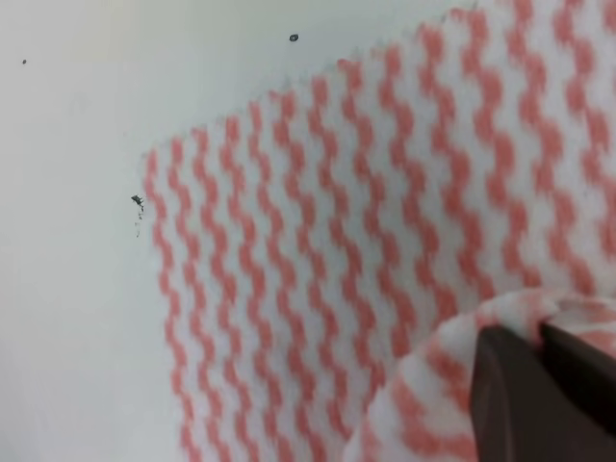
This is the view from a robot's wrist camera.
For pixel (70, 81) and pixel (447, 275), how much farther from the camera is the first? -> 4 inches
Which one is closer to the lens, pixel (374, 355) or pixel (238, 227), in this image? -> Pixel (374, 355)
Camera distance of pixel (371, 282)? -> 8 inches
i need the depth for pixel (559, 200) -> 7 inches
